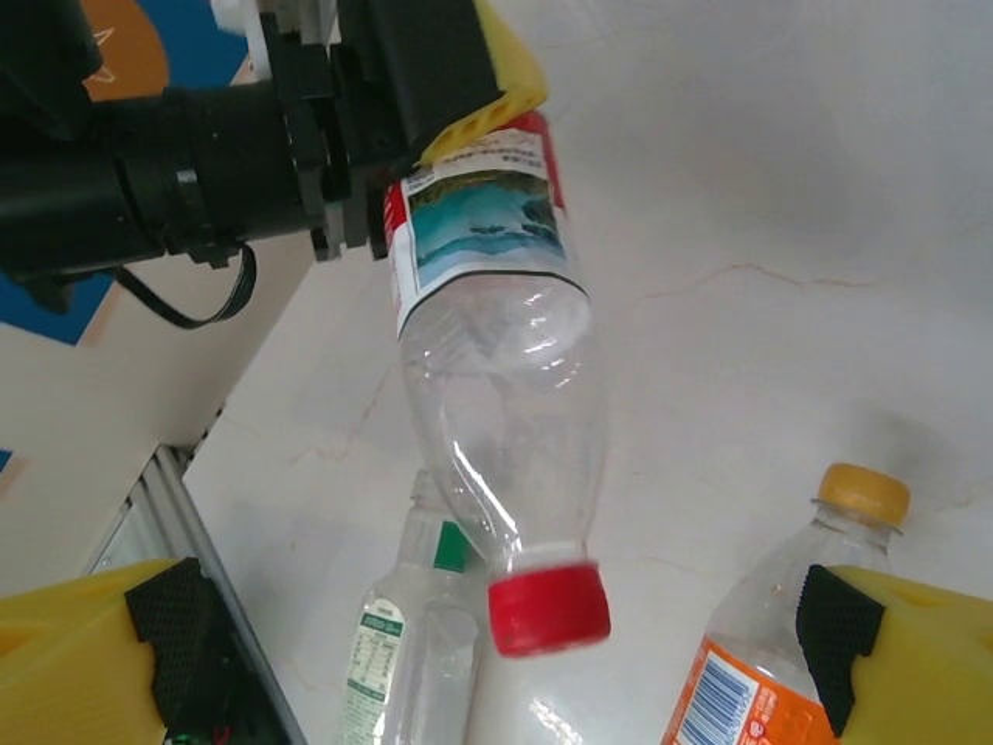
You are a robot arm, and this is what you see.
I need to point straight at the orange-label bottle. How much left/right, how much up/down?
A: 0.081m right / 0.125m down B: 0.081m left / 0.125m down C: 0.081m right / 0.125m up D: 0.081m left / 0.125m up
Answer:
A: 0.081m right / 0.125m down
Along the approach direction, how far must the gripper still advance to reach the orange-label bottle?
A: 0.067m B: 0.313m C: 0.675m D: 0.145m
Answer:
A: 0.067m
